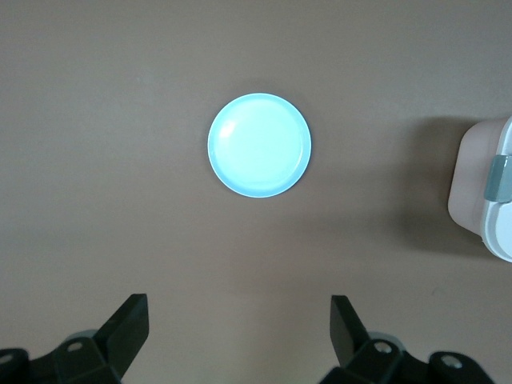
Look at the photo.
Aiming the tool tip at the light blue plate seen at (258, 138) without moving forward requires 10 millimeters to the right and 131 millimeters up.
The approach-axis offset between the TCP and the light blue plate is 417 millimeters.
